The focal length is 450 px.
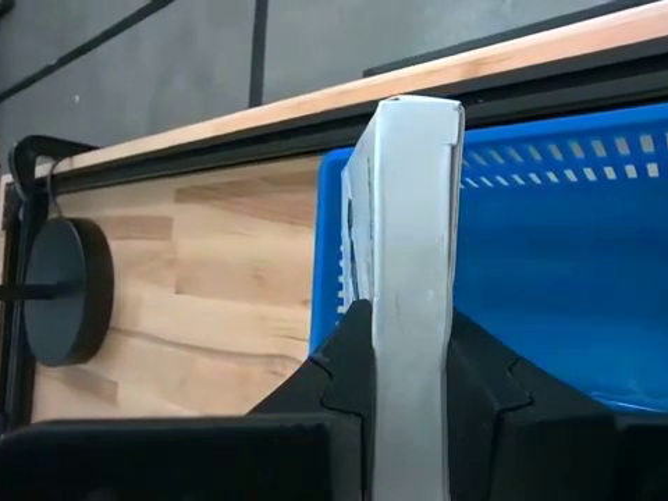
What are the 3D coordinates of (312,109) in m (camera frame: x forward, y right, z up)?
(0.278, -0.013, 0.086)

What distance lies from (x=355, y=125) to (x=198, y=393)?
23.8 cm

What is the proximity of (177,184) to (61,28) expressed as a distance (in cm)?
339.0

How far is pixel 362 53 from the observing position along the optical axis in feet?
4.559

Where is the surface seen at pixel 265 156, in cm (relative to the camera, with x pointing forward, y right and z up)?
(31.6, -4.7, 6.5)

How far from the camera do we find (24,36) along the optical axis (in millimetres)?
3409

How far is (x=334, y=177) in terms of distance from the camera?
0.685ft

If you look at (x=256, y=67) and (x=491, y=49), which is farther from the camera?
(x=256, y=67)

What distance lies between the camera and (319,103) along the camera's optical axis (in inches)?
10.89

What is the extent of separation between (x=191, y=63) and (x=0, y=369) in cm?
173.0

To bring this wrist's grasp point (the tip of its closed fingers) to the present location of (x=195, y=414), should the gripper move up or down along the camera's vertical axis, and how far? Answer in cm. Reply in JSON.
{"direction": "down", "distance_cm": 10.9}

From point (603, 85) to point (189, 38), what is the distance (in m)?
2.193

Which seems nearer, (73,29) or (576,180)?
(576,180)

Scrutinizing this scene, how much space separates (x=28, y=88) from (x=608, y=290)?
3991 millimetres

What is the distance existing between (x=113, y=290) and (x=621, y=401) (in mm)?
435

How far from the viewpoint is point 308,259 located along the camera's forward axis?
0.293 metres

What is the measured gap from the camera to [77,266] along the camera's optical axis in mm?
454

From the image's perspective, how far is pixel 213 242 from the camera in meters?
0.357

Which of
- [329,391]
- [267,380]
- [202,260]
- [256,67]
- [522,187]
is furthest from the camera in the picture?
[256,67]

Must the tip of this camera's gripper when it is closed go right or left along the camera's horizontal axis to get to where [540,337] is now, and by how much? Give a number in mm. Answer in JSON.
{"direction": "right", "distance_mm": 73}

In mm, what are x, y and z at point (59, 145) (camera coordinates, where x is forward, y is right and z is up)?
(579, -337, 130)

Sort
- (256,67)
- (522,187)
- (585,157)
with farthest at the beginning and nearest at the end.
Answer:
1. (256,67)
2. (522,187)
3. (585,157)

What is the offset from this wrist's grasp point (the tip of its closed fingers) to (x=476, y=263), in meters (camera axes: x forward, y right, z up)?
(0.109, 0.051, 0.011)

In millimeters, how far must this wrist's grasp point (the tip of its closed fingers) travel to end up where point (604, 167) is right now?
116

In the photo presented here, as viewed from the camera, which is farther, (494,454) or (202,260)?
(202,260)

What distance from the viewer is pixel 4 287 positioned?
0.460m

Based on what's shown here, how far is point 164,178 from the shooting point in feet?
1.346
